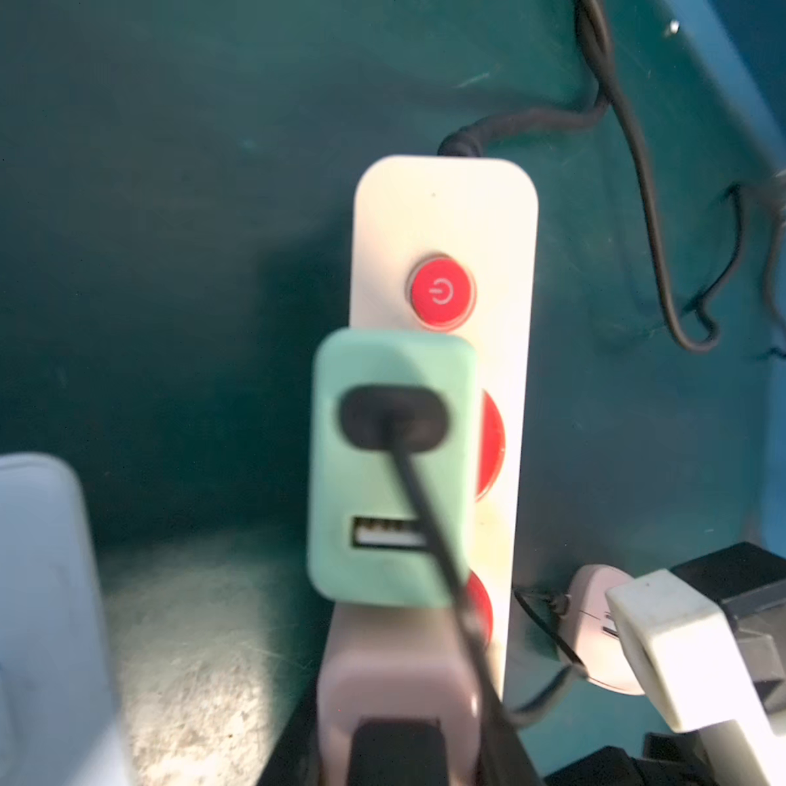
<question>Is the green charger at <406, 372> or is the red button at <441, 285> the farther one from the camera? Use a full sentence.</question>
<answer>Seen from the camera, of the green charger at <406, 372> and the red button at <441, 285> the further one is the red button.</answer>
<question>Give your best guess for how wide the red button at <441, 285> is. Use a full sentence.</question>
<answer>The red button at <441, 285> measures 1.4cm across.</answer>
